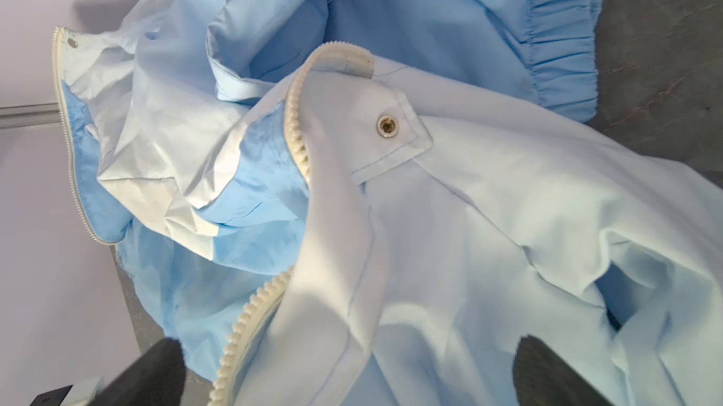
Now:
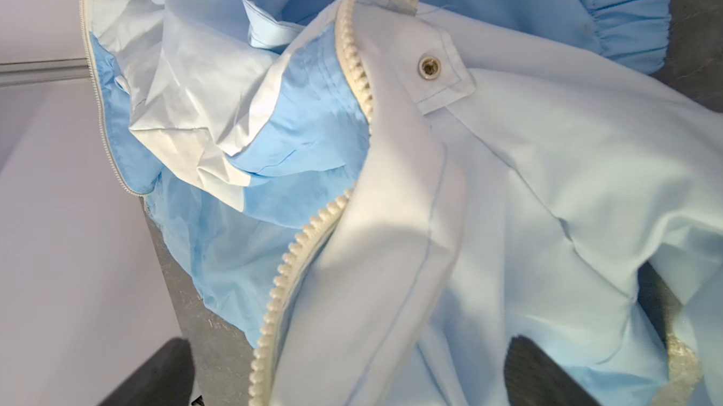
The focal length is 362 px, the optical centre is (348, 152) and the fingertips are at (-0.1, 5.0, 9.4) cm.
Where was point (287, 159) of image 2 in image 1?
[254, 211]
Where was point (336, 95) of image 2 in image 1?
[286, 172]
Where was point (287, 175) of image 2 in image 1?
[256, 224]
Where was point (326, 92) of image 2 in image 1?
[277, 167]
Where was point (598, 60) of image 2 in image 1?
[538, 110]
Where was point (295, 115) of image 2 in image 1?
[256, 176]
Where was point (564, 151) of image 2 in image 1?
[514, 185]
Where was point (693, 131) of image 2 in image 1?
[624, 175]
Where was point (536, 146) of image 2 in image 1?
[489, 182]
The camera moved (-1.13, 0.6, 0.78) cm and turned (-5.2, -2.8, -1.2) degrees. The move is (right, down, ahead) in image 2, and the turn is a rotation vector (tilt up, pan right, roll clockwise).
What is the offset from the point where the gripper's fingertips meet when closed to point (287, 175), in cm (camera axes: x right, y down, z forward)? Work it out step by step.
Match in image 1: (256, 224)
Lens distortion: small, but non-square pixels can throw off triangulation
Depth by eye ≈ 20.1 cm
Right of the camera = (x - centre x) * depth / focal length = (287 - 348) * 20.1 / 362 = -3.4 cm
Down from the camera = (y - centre y) * depth / focal length = (175 - 152) * 20.1 / 362 = 1.3 cm
Offset = (right, down, depth) - fingertips = (-3.4, 1.3, 20.1) - (-0.1, 5.0, 9.4) = (-3.3, -3.7, 10.7) cm
Between the fingers? no
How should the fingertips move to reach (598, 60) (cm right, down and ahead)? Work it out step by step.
Match in image 1: (538, 110)
Lens distortion: small
Without the rotation = (538, 110) rotated by (5.2, 2.8, 1.2) degrees = (565, 79)
Disparity in x = 565 - 598 = -33 px
Pixels from centre = 565 - 348 = 217 px
Depth = (focal length * move right - pixels from centre * move ahead) / disparity = (362 * (-1.13) - 217 * 0.78) / (-33) = (-409.06 - 169.26) / (-33) = -578.32 / (-33) = 17.5 cm
Right of the camera ≈ 12.1 cm
Down from the camera ≈ -4.2 cm
Offset = (right, down, depth) - fingertips = (12.1, -4.2, 17.5) - (-0.1, 5.0, 9.4) = (12.2, -9.2, 8.1) cm
Between the fingers? no
